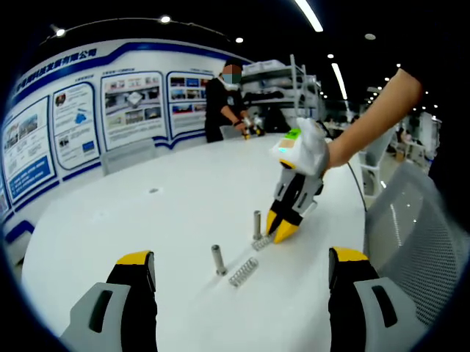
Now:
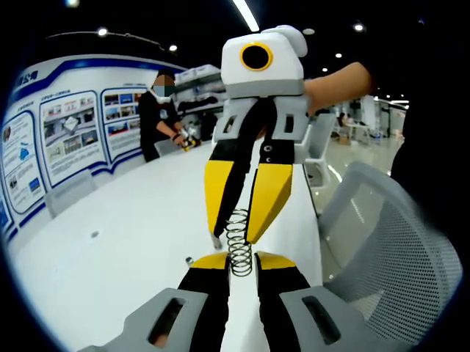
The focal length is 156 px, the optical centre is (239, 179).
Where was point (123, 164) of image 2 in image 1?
[184, 142]
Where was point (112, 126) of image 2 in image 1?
[177, 106]
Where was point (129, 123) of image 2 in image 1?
[194, 105]
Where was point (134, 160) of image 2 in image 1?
[195, 139]
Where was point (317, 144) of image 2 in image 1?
[374, 154]
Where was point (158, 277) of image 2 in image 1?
[216, 230]
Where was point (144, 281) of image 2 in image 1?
[200, 232]
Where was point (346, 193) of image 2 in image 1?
[394, 190]
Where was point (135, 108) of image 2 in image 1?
[201, 93]
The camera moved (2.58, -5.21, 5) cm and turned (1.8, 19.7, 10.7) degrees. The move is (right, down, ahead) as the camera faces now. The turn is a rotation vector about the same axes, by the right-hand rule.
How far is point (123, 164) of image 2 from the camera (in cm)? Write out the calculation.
Match in image 1: (184, 142)
Lens distortion: too large to triangulate
Estimated depth ~ 188.7 cm
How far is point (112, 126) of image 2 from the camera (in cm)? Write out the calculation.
Match in image 1: (177, 106)
Lens distortion: too large to triangulate
Estimated depth ~ 160.0 cm
